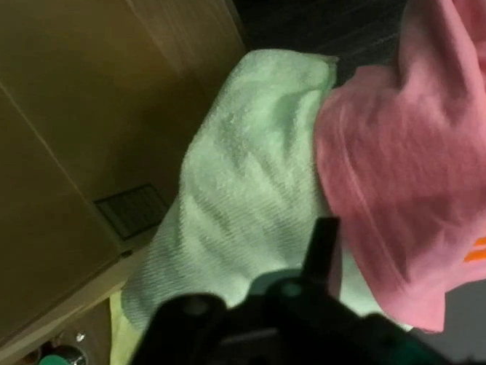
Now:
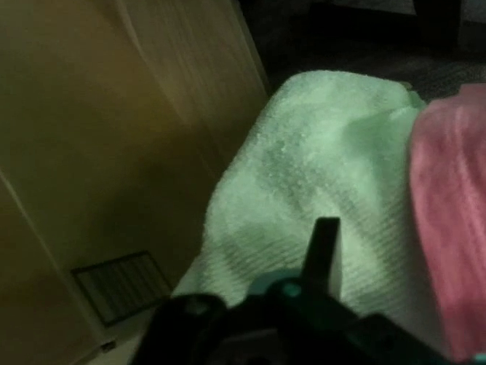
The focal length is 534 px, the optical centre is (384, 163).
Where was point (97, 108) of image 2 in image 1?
[100, 67]
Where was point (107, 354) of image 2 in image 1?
[126, 259]
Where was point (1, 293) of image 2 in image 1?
[47, 217]
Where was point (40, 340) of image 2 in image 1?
[78, 250]
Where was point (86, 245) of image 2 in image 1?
[104, 182]
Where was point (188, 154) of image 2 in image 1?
[180, 99]
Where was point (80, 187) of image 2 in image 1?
[94, 136]
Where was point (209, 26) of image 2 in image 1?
out of view
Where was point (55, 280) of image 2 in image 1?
[84, 208]
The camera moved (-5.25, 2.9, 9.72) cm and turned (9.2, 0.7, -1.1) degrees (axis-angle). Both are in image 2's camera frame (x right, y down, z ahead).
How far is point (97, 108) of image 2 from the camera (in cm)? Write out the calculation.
Match in image 1: (100, 67)
Lens distortion: small
Corrected for the turn = (100, 67) rotated by (-9.2, -0.7, 1.1) degrees = (97, 148)
Parallax in y = 148 - 108 = 40 px
Pixels from centre = 148 - 163 = -15 px
Depth = (focal length · move down - pixels from centre · move ahead) / parallax = (534 · 2.9 - (-15) · 9.72) / 40 = (1548.6 - (-145.8)) / 40 = 1694.4 / 40 = 42.4 cm
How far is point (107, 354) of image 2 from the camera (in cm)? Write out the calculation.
Match in image 1: (126, 259)
Lens distortion: small
Corrected for the turn = (126, 259) rotated by (-9.2, -0.7, 1.1) degrees = (104, 346)
Parallax in y = 346 - 354 = -8 px, too small to triangulate
Depth by eye ≈ 29.0 cm
